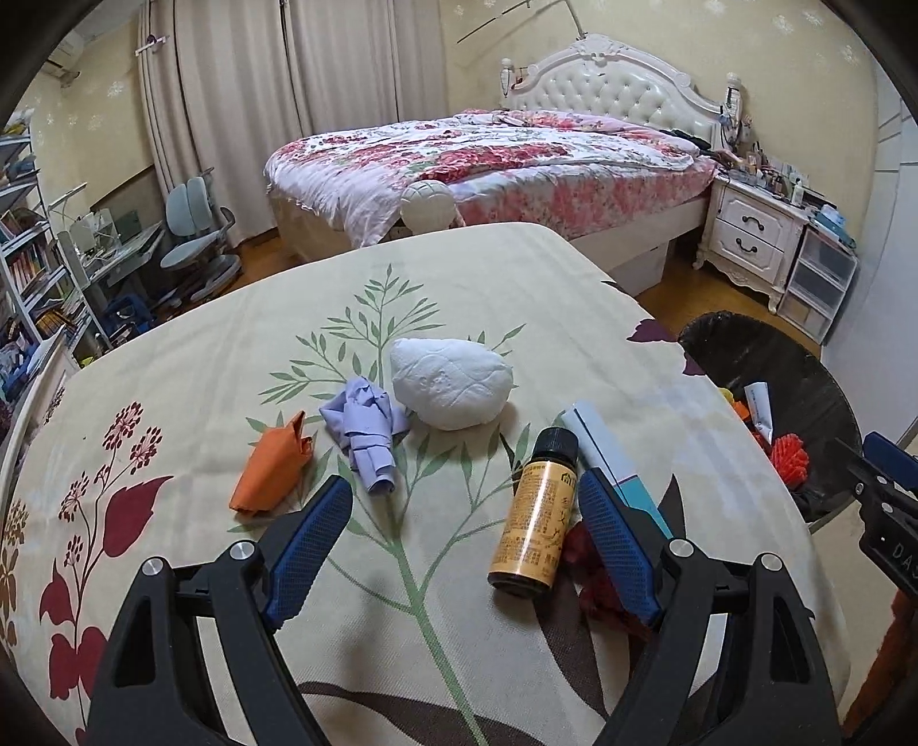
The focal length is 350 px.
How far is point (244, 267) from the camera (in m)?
2.006
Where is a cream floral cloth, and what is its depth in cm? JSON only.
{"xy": [403, 646], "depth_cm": 10.5}
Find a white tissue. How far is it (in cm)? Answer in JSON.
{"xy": [457, 384], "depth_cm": 15.6}
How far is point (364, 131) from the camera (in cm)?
159.7
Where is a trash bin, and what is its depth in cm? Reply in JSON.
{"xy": [740, 350], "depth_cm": 34.9}
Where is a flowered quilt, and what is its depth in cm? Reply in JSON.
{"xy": [578, 174], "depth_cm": 71.8}
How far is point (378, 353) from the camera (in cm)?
22.0
